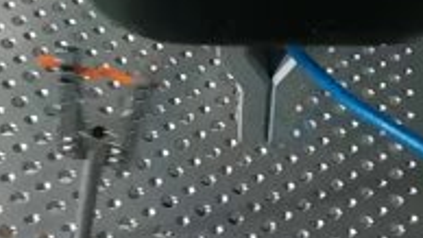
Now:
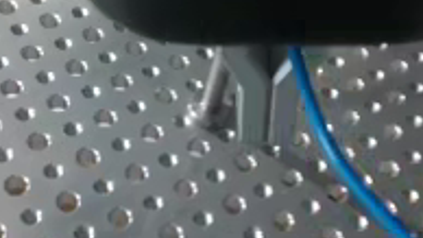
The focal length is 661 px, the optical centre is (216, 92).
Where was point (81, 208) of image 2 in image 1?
out of view
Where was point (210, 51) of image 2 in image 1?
[81, 193]
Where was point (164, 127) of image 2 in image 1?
out of view
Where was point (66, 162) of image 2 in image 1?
out of view
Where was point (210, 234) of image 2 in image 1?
out of view
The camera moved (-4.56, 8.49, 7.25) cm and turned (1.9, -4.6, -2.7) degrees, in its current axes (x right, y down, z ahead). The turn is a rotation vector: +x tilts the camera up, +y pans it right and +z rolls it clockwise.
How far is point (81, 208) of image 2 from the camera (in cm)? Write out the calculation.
Match in image 1: out of view, so can't triangulate
Depth ≈ 24.7 cm
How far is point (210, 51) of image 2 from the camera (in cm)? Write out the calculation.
Match in image 1: (81, 193)
Lens distortion: small
Corrected for the turn = (81, 193) rotated by (-1.9, 4.6, 2.7) degrees = (130, 209)
Disparity in y = 209 − 51 = 158 px
Pixels from centre = 209 − 92 = 117 px
Depth = (focal length × move down − pixels from centre × move ahead) ÷ disparity = (661 × 8.49 − 117 × 7.25) ÷ 158 = (5611.89 − 848.25) ÷ 158 = 4763.64 ÷ 158 = 30.1 cm
